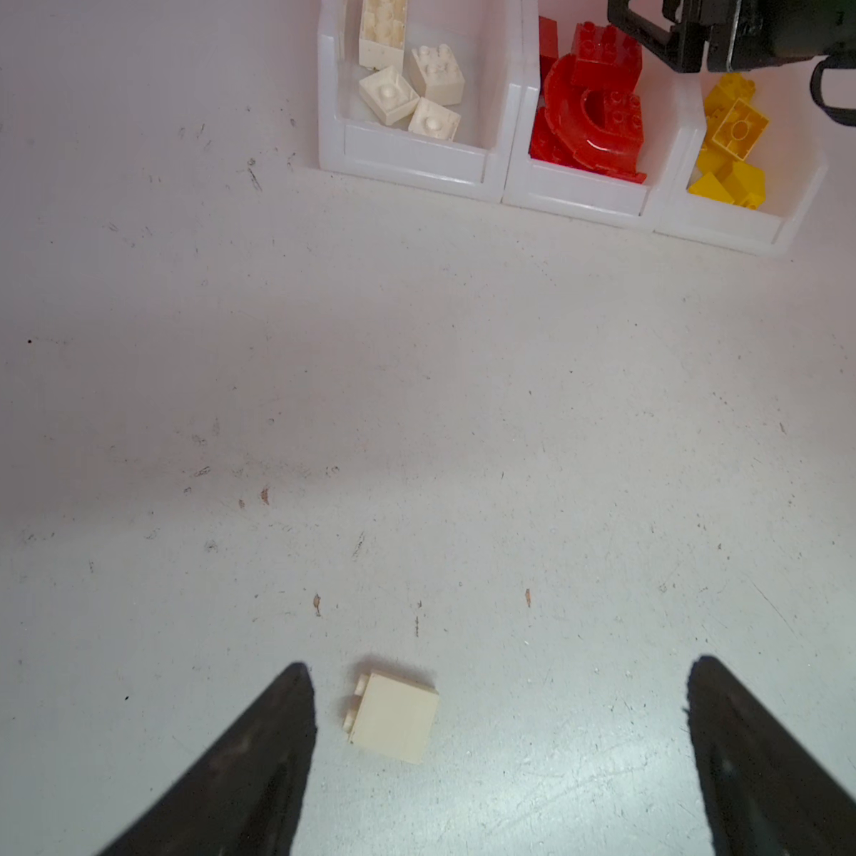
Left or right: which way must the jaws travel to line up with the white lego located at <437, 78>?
left
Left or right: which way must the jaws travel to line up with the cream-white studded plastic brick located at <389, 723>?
left
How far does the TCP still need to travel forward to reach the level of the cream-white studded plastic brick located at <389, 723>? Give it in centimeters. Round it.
9 centimeters
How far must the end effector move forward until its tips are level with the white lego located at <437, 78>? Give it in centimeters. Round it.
36 centimeters
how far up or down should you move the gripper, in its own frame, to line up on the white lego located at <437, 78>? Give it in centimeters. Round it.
up 14 centimeters
